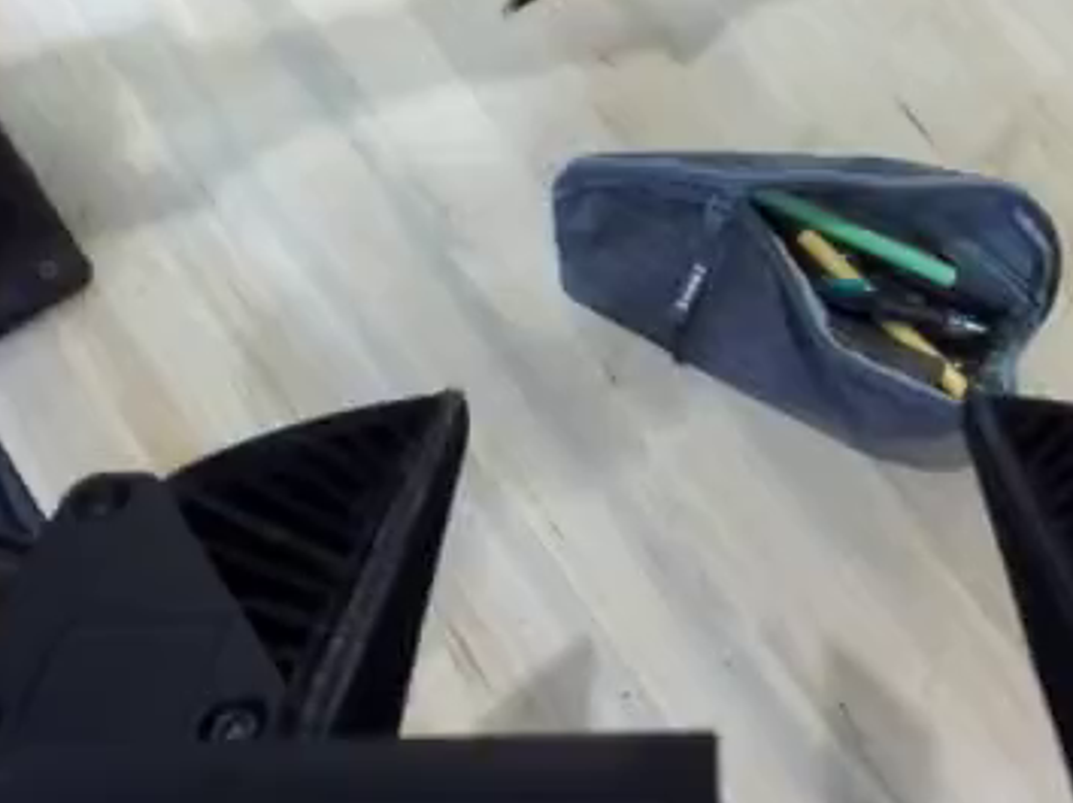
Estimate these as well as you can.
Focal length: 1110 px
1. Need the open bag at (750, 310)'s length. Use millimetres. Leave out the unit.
227
